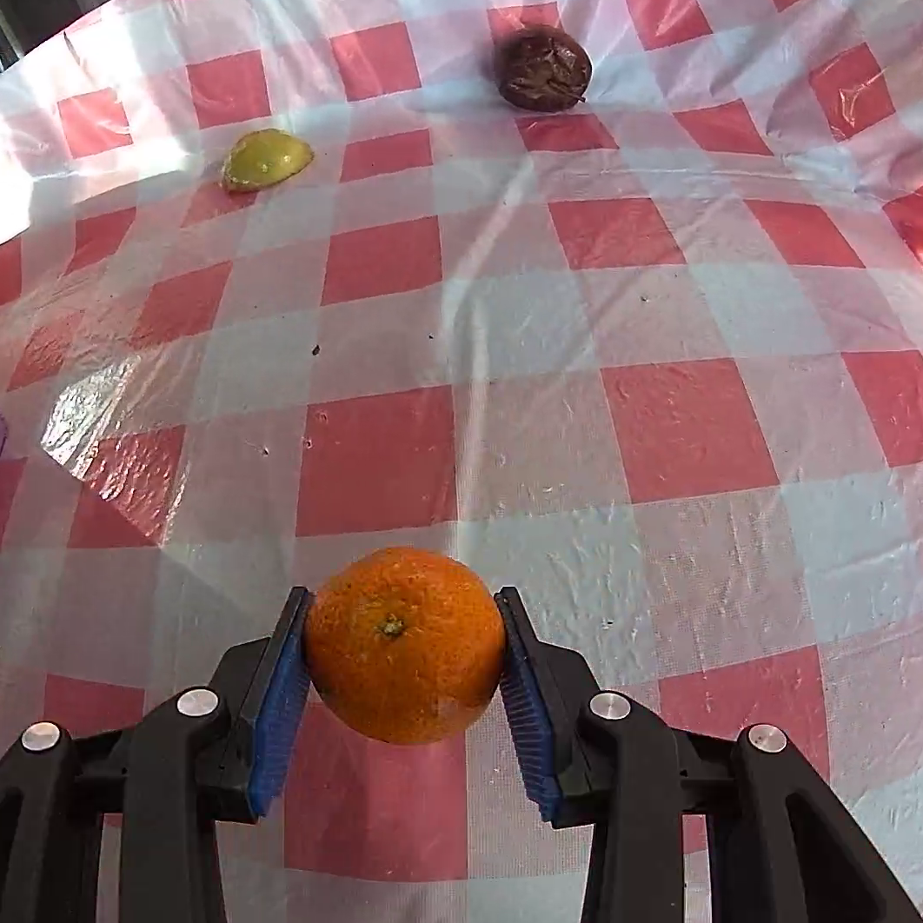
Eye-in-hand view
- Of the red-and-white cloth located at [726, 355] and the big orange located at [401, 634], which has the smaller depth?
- the big orange
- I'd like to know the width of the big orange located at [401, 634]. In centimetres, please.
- 3.9 centimetres
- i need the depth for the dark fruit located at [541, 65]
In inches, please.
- 9.9 inches
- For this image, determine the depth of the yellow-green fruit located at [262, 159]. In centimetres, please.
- 29.0 centimetres
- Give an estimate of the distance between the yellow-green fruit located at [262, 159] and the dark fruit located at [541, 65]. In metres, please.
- 0.186 metres
